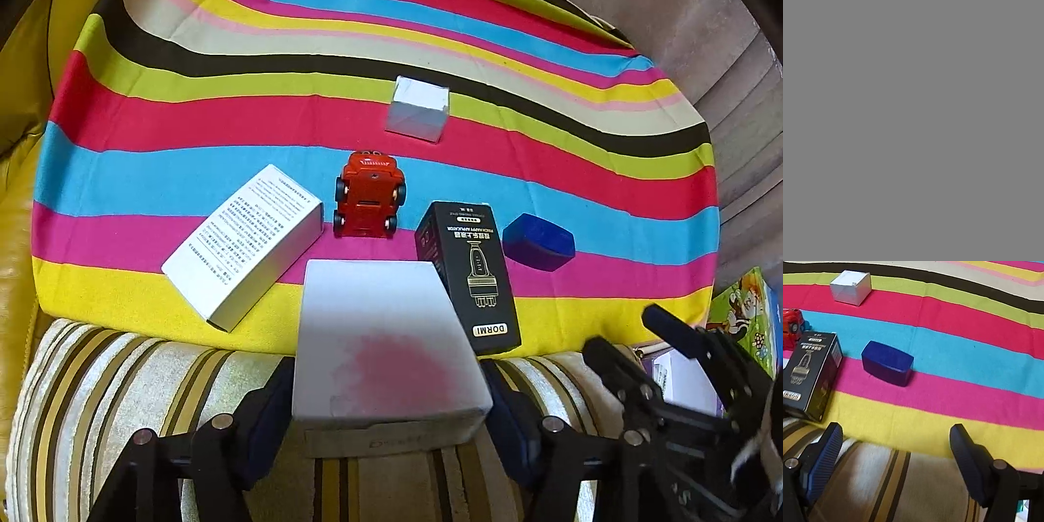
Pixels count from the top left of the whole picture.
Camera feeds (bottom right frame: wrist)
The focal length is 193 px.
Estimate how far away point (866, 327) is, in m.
0.236
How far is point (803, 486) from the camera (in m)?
0.062
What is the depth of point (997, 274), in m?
0.327
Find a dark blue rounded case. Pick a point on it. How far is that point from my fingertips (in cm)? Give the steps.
Where the fingertips would meet: pixel (898, 427), depth ~ 12.9 cm
Dark blue rounded case: pixel (887, 365), depth ~ 17.7 cm
Ahead = object depth - fingertip depth = 17.7 - 12.9 = 4.8 cm
Right of the fingertips ~ -0.9 cm
Down from the fingertips ~ -4.6 cm
Distance = sqrt(ahead**2 + right**2 + down**2) = sqrt(4.8**2 + (-0.9)**2 + (-4.6)**2) = 6.7 cm
